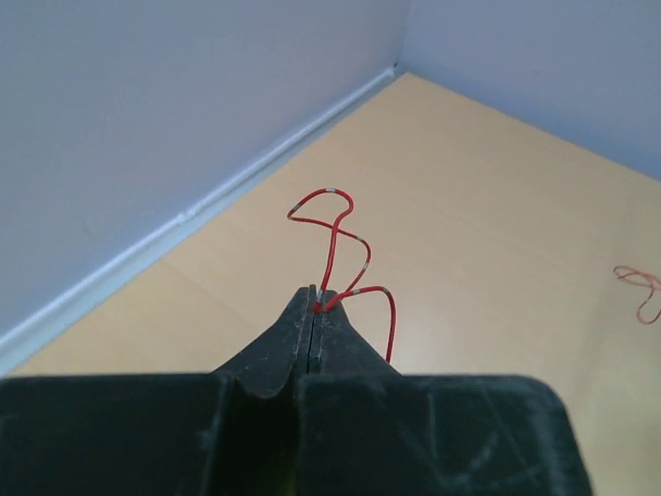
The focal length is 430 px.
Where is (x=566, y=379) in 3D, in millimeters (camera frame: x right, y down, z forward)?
(250, 138, 442)

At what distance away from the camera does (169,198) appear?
0.513 meters

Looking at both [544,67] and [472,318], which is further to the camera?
[544,67]

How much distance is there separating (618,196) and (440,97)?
33.8cm

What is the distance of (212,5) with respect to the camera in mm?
415

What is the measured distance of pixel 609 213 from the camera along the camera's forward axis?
2.026 feet

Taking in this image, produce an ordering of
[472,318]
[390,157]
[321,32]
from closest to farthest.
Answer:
[472,318]
[321,32]
[390,157]

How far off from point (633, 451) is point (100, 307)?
550mm

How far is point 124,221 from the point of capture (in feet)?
1.551

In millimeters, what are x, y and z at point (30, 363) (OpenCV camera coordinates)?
(-283, 109, 400)

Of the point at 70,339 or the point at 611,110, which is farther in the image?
the point at 611,110

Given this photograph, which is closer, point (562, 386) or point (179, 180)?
point (562, 386)

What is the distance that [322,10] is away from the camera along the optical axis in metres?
0.562

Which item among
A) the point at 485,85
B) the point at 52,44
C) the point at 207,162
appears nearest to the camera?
the point at 52,44

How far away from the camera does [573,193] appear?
64.1 centimetres

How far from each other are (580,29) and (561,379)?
527 mm

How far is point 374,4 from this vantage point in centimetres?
66.2

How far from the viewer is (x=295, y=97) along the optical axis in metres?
0.619

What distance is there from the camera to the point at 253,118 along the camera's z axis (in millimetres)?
565

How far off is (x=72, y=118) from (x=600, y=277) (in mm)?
610

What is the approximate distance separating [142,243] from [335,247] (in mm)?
229

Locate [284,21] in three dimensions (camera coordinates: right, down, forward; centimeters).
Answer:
(-5.6, -27.4, 51.2)

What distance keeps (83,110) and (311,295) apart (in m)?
0.337
